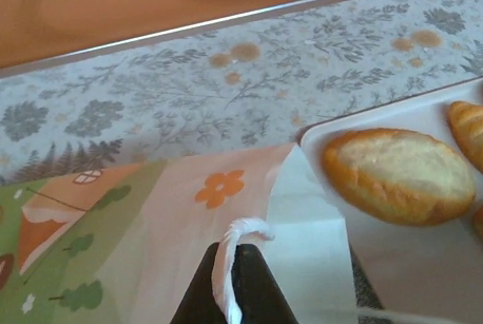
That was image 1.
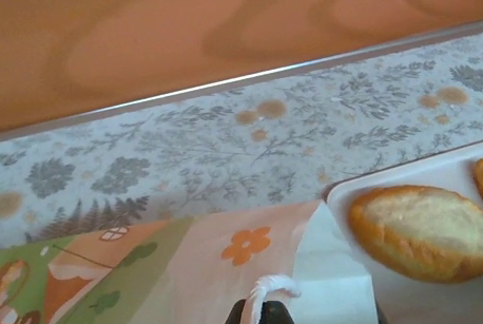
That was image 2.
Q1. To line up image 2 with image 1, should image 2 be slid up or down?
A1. Up

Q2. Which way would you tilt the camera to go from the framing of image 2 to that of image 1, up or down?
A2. Down

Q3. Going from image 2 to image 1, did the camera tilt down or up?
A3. Down

